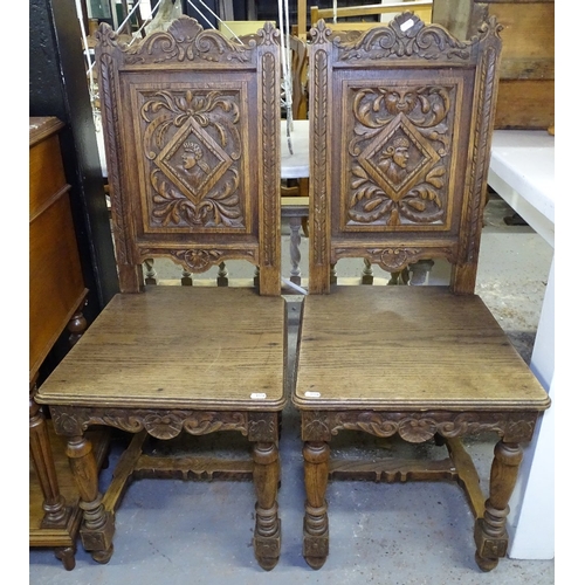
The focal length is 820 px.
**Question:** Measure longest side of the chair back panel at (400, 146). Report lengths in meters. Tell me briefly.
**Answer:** The estimated length of the chair back panel at (400, 146) is 0.56 m.

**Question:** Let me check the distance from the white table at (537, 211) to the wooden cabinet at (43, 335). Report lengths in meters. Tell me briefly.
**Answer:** Straight-line distance, the white table at (537, 211) to the wooden cabinet at (43, 335): 1.06 m.

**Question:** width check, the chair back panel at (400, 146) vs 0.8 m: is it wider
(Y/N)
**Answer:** N.

